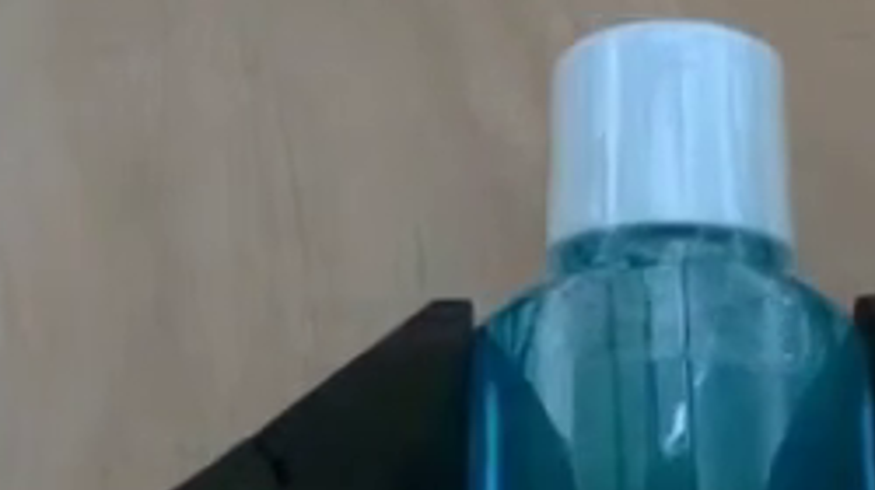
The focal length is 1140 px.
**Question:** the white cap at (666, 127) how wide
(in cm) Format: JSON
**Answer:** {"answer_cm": 2.0}

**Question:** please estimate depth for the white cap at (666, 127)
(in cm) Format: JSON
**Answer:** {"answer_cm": 9.5}

